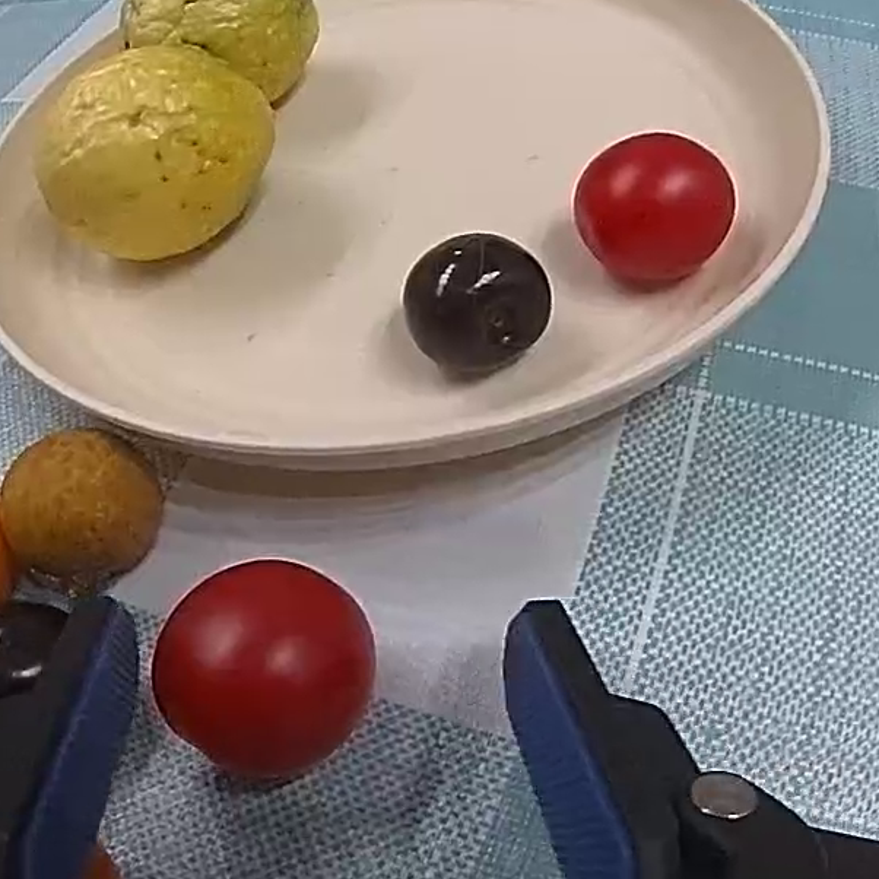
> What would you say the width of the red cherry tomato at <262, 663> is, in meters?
Close to 0.031 m.
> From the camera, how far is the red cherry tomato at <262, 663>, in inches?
The camera is 4.7 in from the red cherry tomato at <262, 663>.
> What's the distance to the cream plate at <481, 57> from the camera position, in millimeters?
242 mm or so.
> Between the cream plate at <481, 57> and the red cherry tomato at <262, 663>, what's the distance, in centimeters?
Estimated: 19.1 cm.
